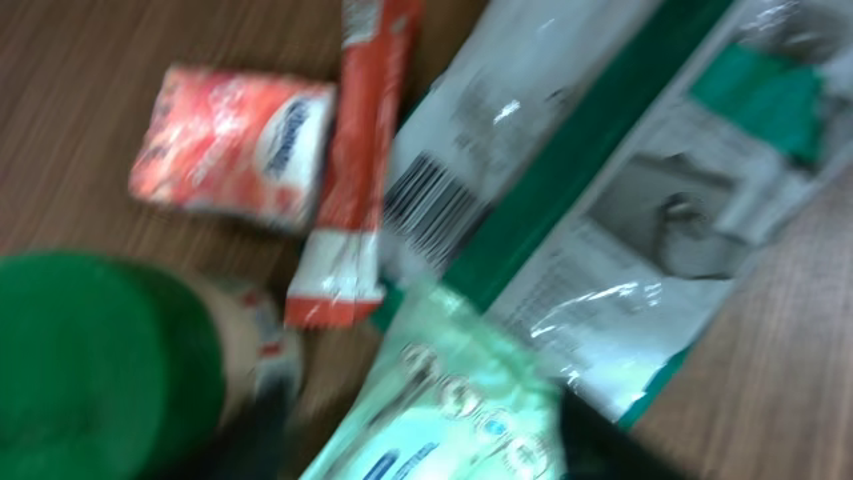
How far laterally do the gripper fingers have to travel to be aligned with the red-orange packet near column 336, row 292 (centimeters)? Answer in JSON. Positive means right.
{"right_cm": -3.1}

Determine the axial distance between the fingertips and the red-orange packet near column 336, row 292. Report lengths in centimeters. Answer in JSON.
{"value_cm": 6.1}

